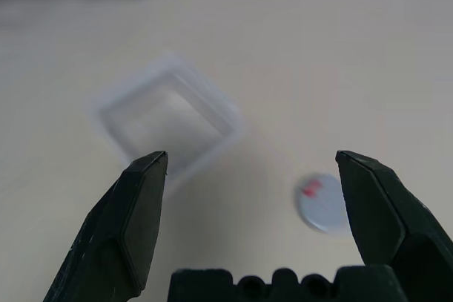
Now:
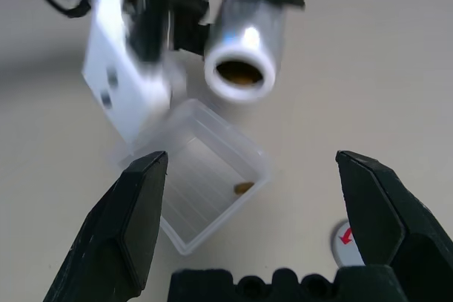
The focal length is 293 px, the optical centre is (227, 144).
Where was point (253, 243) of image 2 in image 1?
[221, 191]
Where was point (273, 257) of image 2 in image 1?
[238, 205]
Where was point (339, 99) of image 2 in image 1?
[321, 58]
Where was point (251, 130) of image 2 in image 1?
[230, 85]
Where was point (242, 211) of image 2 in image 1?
[213, 162]
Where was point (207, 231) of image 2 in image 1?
[178, 179]
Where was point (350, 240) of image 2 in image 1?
[315, 194]
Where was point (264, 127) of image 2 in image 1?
[243, 83]
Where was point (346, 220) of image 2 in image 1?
[311, 175]
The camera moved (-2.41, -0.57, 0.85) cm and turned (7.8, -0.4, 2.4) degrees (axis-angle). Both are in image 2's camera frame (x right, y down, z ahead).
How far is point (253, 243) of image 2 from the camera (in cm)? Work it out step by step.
In image 1: (221, 191)
Lens distortion: small
Corrected for the turn = (221, 191) rotated by (-7.8, 0.4, -2.4) degrees = (226, 233)
Disparity in x = 226 - 253 = -27 px
Pixels from centre = 226 - 227 = -1 px
Depth = (focal length * move right - pixels from centre * move ahead) / disparity = (293 * (-2.41) - (-1) * 0.85) / (-27) = (-706.13 - (-0.85)) / (-27) = -705.28 / (-27) = 26.1 cm
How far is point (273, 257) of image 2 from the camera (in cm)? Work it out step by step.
In image 1: (238, 205)
Lens distortion: small
Corrected for the turn = (238, 205) rotated by (-7.8, 0.4, -2.4) degrees = (244, 248)
Disparity in x = 244 - 273 = -29 px
Pixels from centre = 244 - 227 = 17 px
Depth = (focal length * move right - pixels from centre * move ahead) / disparity = (293 * (-2.41) - 17 * 0.85) / (-29) = (-706.13 - 14.45) / (-29) = -720.58 / (-29) = 24.8 cm
